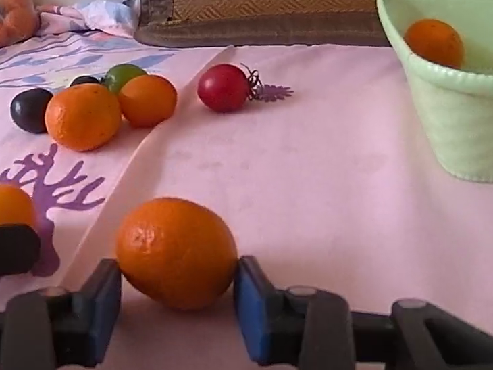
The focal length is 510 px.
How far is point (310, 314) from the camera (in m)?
0.089
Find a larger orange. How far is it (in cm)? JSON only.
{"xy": [177, 253], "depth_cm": 13.0}
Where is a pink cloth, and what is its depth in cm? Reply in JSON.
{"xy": [327, 182], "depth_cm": 20.8}
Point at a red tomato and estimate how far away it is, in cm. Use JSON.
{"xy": [225, 84], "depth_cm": 27.6}
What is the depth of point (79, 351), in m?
0.095
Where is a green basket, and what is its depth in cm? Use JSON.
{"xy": [491, 128], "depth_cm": 16.5}
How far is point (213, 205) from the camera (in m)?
0.207
